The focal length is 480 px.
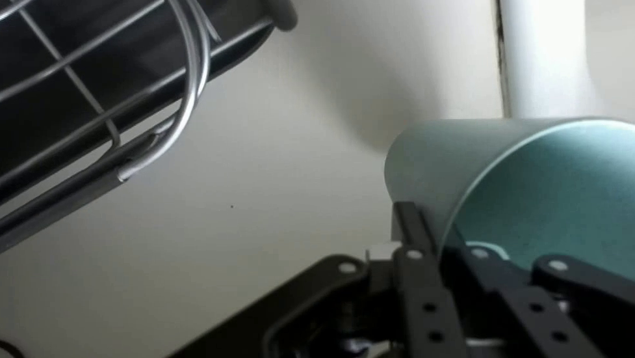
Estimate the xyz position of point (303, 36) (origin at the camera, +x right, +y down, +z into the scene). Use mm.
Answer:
(-8, -80, 271)

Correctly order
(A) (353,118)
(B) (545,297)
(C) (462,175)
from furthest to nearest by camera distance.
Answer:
(A) (353,118) → (C) (462,175) → (B) (545,297)

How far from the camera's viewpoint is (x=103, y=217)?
32.5 cm

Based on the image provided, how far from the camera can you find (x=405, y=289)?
0.104 meters

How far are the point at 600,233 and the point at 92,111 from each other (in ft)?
0.780

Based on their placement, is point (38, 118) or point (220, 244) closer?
point (38, 118)

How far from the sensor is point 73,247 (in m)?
0.336

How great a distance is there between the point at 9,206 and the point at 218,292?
5.58 inches

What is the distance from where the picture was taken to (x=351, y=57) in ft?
0.902

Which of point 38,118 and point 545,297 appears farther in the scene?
point 38,118

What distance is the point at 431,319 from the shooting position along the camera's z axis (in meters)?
0.093

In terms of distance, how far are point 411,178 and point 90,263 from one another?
0.255 meters

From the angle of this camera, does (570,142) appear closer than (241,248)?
Yes

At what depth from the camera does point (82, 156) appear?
257mm

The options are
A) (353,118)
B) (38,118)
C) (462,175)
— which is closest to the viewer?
(462,175)

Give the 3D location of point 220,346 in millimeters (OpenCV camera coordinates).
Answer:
(-19, 33, 94)

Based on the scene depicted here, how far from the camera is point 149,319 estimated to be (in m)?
0.360

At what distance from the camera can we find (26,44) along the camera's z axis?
235 mm

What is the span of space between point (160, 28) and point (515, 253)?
198 mm

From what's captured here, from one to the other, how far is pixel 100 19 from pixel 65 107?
4.9 centimetres

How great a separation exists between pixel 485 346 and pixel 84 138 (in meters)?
0.226

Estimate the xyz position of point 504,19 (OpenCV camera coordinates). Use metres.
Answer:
(0.105, -0.089, 0.264)

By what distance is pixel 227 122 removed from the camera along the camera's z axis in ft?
0.962
